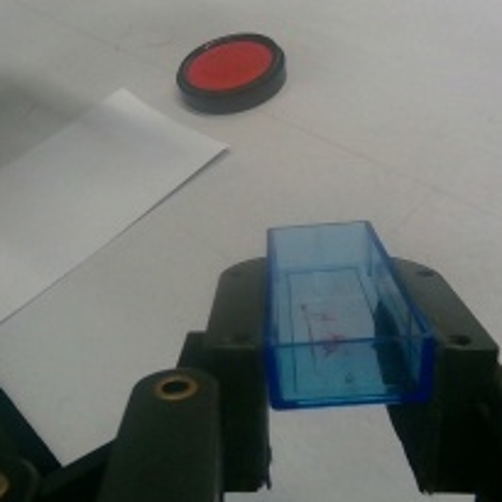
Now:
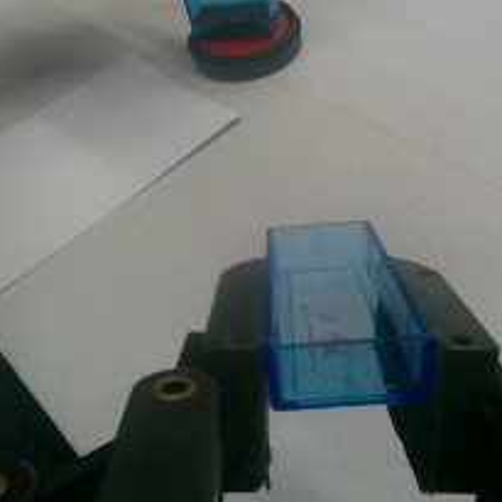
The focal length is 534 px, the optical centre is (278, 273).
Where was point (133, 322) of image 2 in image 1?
[128, 350]
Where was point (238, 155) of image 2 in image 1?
[227, 185]
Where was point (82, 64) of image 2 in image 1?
[74, 102]
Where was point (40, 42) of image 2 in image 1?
[34, 82]
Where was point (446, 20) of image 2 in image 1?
[424, 50]
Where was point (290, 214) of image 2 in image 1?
hidden
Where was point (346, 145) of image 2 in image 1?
[331, 172]
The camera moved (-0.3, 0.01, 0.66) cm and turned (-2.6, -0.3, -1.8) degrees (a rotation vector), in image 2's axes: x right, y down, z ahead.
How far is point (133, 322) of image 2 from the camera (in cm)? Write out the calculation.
Match in image 1: (128, 350)
Lens distortion: small
Corrected for the turn = (128, 350) rotated by (2.6, 0.3, 1.8) degrees = (130, 321)
Disparity in x = 130 - 133 = -3 px, too small to triangulate
Estimated depth ~ 22.1 cm
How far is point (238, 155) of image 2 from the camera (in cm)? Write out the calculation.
Match in image 1: (227, 185)
Lens distortion: small
Corrected for the turn = (227, 185) rotated by (2.6, 0.3, 1.8) degrees = (233, 158)
Disparity in x = 233 - 238 = -5 px, too small to triangulate
Estimated depth ~ 27.2 cm
